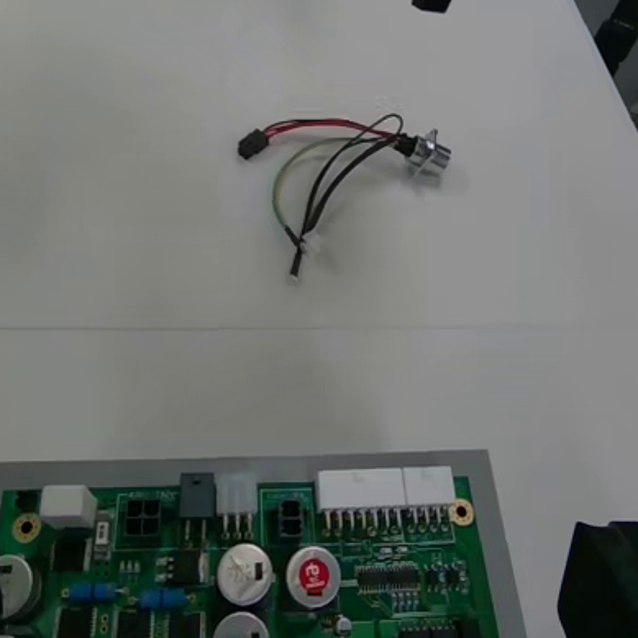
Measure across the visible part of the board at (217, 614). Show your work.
Actual size ≈ 15.5 cm
Edge pixels: (30, 614), (492, 614)
Size in the image = 492 - 30 = 462 px
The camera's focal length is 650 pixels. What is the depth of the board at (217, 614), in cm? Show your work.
Depth = focal length × actual size / size in the image = 650 × 15.5 / 462 = 21.8 cm
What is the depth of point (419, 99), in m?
0.58
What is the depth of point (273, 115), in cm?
55.3
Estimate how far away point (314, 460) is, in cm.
24.2
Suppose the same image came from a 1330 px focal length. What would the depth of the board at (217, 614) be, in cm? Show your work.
Depth = focal length × actual size / size in the image = 1330 × 15.5 / 462 = 44.6 cm
